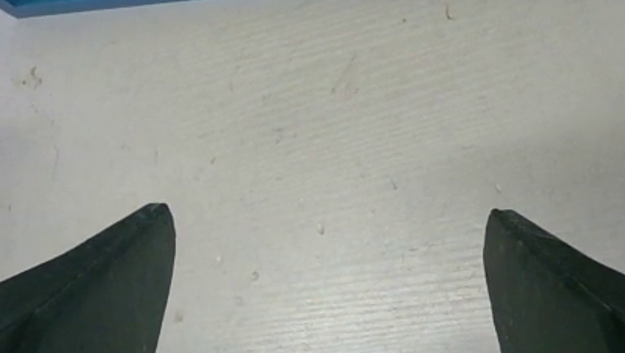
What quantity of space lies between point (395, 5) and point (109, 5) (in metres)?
0.18

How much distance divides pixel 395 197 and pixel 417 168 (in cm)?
1.6

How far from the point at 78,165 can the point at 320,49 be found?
5.97 inches

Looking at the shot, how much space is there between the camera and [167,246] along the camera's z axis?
147 millimetres

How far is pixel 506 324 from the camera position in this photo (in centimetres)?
13.1

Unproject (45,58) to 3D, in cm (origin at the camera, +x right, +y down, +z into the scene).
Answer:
(-16.3, -7.2, 40.8)

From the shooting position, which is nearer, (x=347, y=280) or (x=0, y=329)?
(x=0, y=329)

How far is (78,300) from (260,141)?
9.29 inches

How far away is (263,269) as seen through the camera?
312mm

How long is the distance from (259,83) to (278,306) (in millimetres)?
113

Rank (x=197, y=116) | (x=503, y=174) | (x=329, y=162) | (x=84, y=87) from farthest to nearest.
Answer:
(x=84, y=87) > (x=197, y=116) > (x=329, y=162) > (x=503, y=174)

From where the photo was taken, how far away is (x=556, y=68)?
281mm

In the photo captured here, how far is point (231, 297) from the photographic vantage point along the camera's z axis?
314 millimetres

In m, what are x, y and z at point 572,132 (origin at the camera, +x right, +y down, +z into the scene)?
(0.109, -0.019, 0.272)

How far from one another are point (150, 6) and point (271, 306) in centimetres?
19.3

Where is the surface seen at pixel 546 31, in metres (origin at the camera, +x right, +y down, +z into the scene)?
(0.104, -0.065, 0.287)

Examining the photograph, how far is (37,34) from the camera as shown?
418 millimetres

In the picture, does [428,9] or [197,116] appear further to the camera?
[197,116]

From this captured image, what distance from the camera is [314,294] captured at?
11.75 inches

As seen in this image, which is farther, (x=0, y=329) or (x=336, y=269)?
(x=336, y=269)

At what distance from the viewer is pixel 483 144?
0.937 feet

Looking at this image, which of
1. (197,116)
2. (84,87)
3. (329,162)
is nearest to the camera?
(329,162)

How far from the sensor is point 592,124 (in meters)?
0.27
